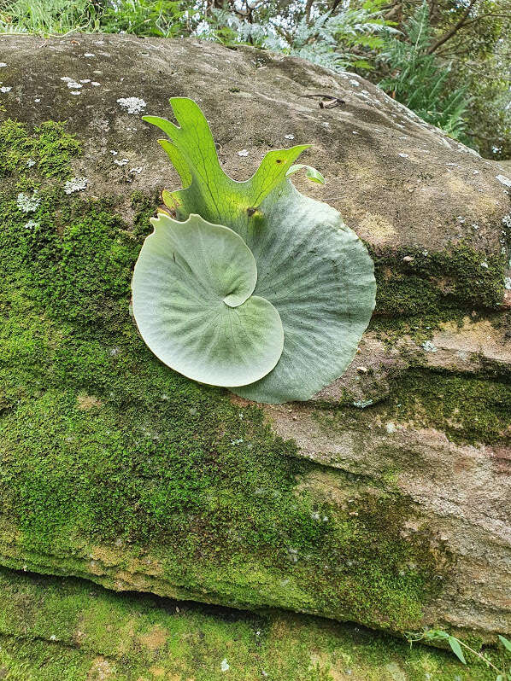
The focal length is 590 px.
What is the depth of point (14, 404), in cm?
51.7
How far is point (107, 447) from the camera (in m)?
0.50
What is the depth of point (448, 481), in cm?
49.3
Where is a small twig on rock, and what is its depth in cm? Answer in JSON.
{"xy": [329, 101], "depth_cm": 80.5}
